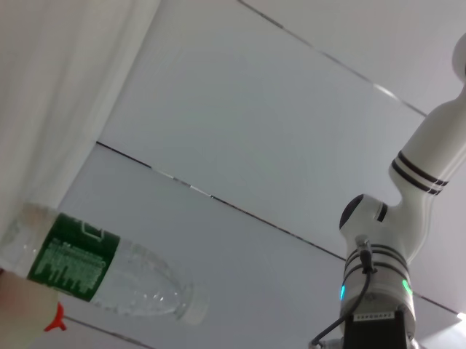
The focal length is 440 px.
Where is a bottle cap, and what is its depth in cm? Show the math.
Location: (193, 316)
Edges: (189, 324), (204, 289)
Span in the image = sqrt((204 - 189)**2 + (324 - 289)**2) = 38 px
Actual span ~ 3.3 cm
Depth = focal length * actual span / span in the image = 440 * 3.3 / 38 = 38.2 cm
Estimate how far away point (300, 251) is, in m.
1.046
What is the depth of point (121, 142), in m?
0.952
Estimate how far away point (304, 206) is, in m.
1.024
